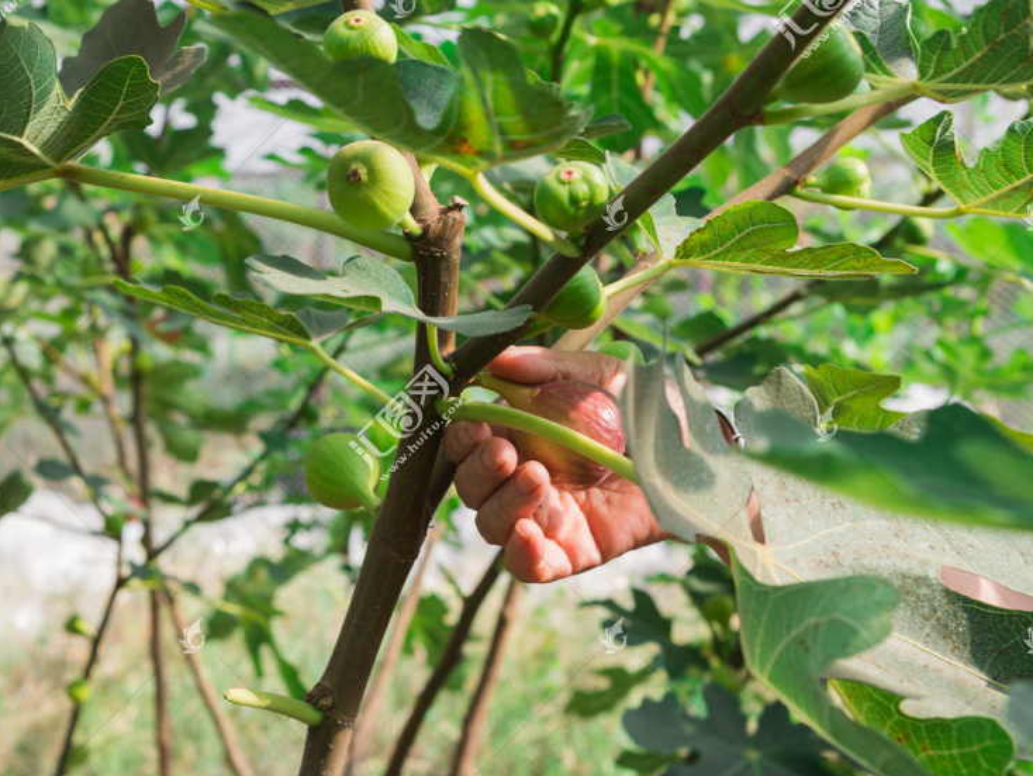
Set the gripper width for the fig stem at pixel 238,204: how wide is it?
Approx. 8 millimeters.
How far apart, point to point, are the large green leaf at pixel 427,96 and the fig stem at pixel 238,204?
Approx. 106 millimeters.
What is the true length of the fig stem at pixel 238,204, not its size in pixels?
Approx. 151 millimeters.
How far back from the lens is the fig stem at pixel 238,204?
Approx. 534 millimeters.
Find the distance between the large green leaf at pixel 427,96 and the camera.
Approx. 470 millimeters.
